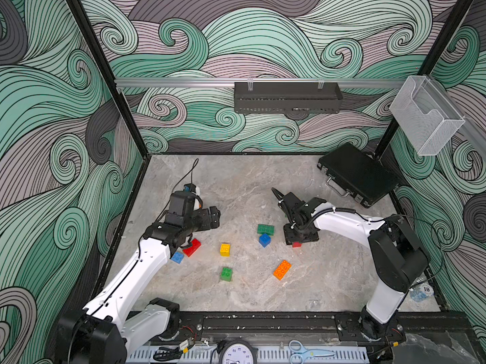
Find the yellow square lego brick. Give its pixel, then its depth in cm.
(225, 249), 88.0 cm
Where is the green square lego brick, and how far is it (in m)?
(226, 274), 0.821 m
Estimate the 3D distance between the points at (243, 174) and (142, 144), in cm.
52.6
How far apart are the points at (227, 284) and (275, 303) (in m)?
0.167
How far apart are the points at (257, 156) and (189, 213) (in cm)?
64.4
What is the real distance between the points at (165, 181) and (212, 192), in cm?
22.9
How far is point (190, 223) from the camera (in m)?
0.679
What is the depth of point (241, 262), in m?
0.886
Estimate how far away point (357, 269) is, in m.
0.872
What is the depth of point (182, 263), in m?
0.883
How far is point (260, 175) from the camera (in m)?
1.152
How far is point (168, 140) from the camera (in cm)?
122.0
